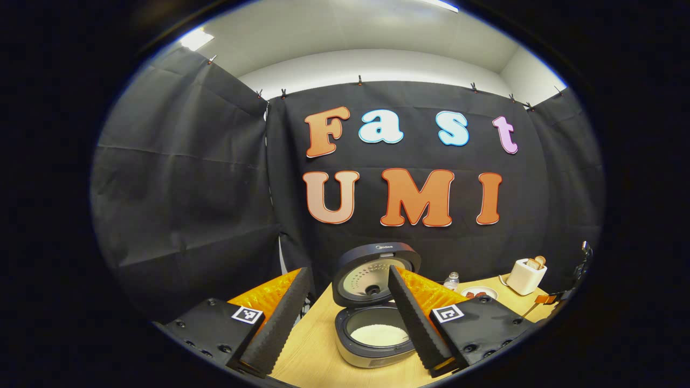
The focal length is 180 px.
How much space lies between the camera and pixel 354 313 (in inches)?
14.70

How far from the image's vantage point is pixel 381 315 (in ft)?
1.198

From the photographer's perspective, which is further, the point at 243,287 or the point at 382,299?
the point at 243,287

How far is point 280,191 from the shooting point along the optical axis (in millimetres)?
1010

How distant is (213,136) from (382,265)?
0.887 metres

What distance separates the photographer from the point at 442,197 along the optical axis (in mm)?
714

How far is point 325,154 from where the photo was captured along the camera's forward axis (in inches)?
35.90

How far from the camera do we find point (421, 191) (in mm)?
746

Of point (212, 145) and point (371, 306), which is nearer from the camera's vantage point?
point (371, 306)

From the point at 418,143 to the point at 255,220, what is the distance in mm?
955

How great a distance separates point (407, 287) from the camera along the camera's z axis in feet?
0.353

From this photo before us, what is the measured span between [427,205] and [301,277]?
29.15 inches

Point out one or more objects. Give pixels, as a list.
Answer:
- rice cooker (372, 334)

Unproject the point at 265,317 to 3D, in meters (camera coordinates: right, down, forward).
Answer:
(-0.046, 0.077, 0.066)

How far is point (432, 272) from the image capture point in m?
0.715

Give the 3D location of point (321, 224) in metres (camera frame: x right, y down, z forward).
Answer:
(-0.138, 0.176, 0.924)

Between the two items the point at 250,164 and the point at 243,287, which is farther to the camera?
the point at 250,164

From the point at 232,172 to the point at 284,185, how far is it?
35.5 cm
